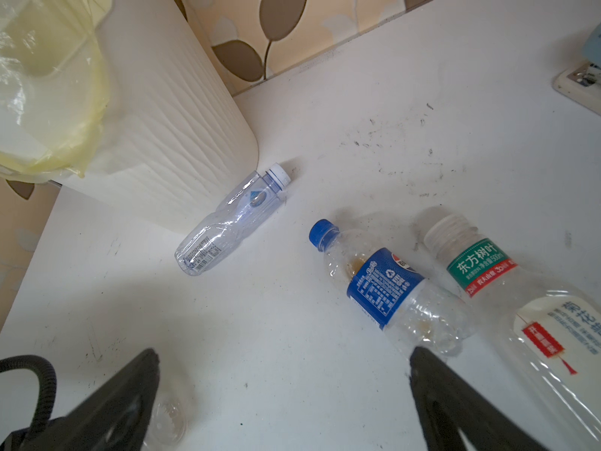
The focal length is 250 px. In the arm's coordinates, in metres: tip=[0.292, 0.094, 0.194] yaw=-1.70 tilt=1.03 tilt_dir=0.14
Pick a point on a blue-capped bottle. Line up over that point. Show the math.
Blue-capped bottle: at (384, 289)
Going straight down, the gripper lands at: (364, 370)
Gap right in the image ≈ 0.034 m
Gap up in the image ≈ 0.055 m
Image right, in the arm's axes = (cos(yaw), sin(yaw)) = (cos(-1.70), sin(-1.70)) = (-0.129, -0.992)
Image up, in the arm's axes = (-sin(yaw), cos(yaw)) = (0.992, -0.129)
Move = gap right × image right + gap up × image up = 0.034 × (-0.129, -0.992) + 0.055 × (0.992, -0.129) = (0.050, -0.041) m
Goal = tip + move = (0.292, 0.094) + (0.050, -0.041) = (0.342, 0.053) m
Length of the move = √(0.050² + (-0.041)²) = 0.065 m
Already lined up (within 0.02 m)? 0.065 ≥ 0.02, so no
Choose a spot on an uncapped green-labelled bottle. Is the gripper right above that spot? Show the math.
Uncapped green-labelled bottle: at (481, 270)
Going straight down, the gripper lands at: (364, 370)
Gap right in the image ≈ 0.106 m
Gap up in the image ≈ 0.064 m
Image right, in the arm's axes = (cos(yaw), sin(yaw)) = (cos(-1.70), sin(-1.70)) = (-0.129, -0.992)
Image up, in the arm's axes = (-sin(yaw), cos(yaw)) = (0.992, -0.129)
Move = gap right × image right + gap up × image up = 0.106 × (-0.129, -0.992) + 0.064 × (0.992, -0.129) = (0.050, -0.113) m
Goal = tip + move = (0.292, 0.094) + (0.050, -0.113) = (0.342, -0.019) m
Length of the move = √(0.050² + (-0.113)²) = 0.124 m
Lined up (within 0.02 m)? 0.124 ≥ 0.02, so no
